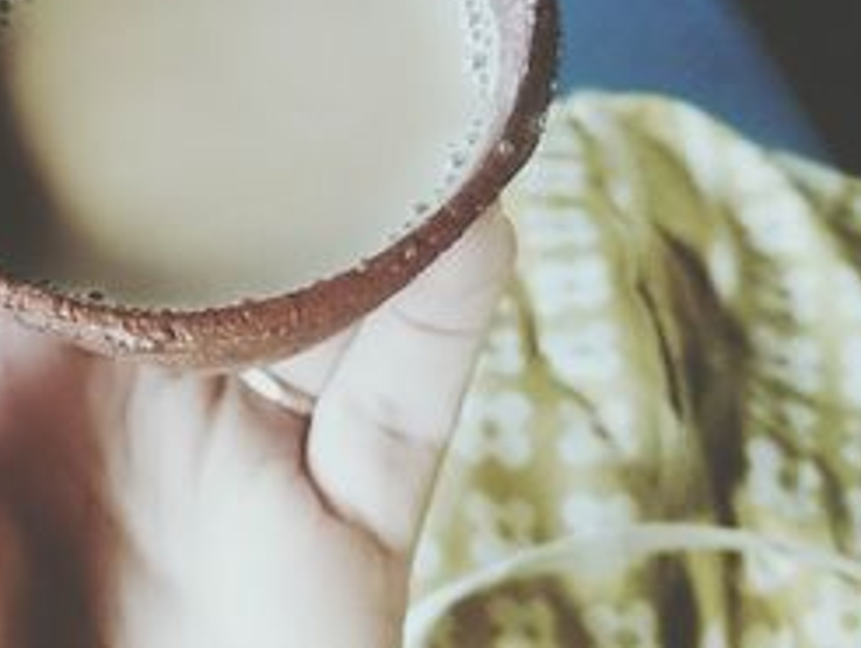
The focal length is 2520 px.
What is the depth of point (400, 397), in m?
0.275
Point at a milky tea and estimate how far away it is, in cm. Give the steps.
Location: (225, 85)
Endpoints: (8, 127), (491, 22)
Size in pixels = √((491 − 8)² + (127 − 22)²) = 494 px
Real size ≈ 5.0 cm
Depth = focal length × real size / size in pixels = 2520 × 5.0 / 494 = 25.5 cm
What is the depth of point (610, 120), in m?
0.356
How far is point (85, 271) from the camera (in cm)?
24.4
